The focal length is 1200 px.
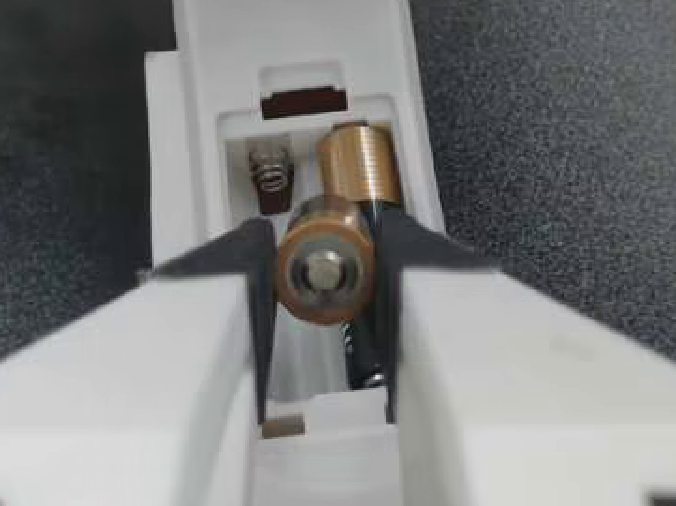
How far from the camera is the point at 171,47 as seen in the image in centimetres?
25.4

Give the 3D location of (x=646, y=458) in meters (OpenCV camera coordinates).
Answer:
(0.017, 0.011, 0.066)

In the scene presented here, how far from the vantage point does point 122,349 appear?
0.274ft

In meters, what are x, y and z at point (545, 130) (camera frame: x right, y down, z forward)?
(0.042, -0.025, 0.243)

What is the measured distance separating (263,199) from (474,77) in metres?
0.060

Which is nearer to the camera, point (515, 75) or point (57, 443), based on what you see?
point (57, 443)

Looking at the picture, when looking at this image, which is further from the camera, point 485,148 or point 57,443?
point 485,148

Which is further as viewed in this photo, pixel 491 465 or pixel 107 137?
pixel 107 137

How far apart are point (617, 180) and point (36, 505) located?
191 mm

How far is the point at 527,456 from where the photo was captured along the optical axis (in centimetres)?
6.5

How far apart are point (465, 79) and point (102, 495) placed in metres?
0.196

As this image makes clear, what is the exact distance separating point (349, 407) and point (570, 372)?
0.117 meters

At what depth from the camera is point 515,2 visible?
25.8 cm

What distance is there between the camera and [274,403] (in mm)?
192

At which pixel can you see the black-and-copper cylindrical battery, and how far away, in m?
(328, 259), 0.127 m

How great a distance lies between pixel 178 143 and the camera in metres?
0.239

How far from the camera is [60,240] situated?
23.4 cm

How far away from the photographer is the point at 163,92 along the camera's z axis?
246mm
